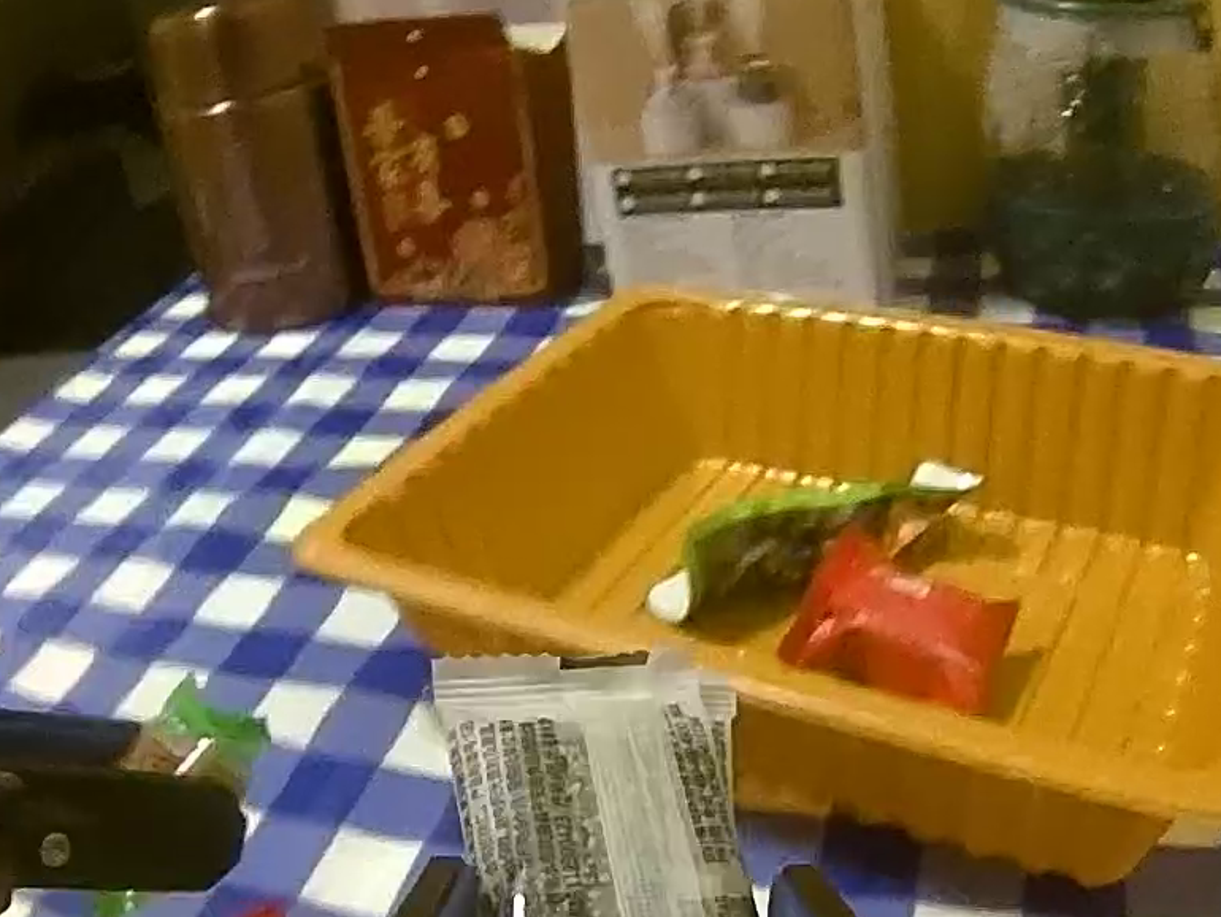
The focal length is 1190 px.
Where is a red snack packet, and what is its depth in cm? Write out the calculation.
Position in the image: (885, 629)
Endpoints: (809, 588), (992, 676)
Size in the image = sqrt((992 - 809)**2 + (676 - 588)**2) = 203 px
Real size ~ 6.0 cm
Distance from the camera = focal length * real size / size in the image = 1190 * 6.0 / 203 = 35.2 cm
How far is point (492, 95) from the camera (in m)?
0.562
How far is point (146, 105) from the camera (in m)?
0.799
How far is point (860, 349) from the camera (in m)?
0.426
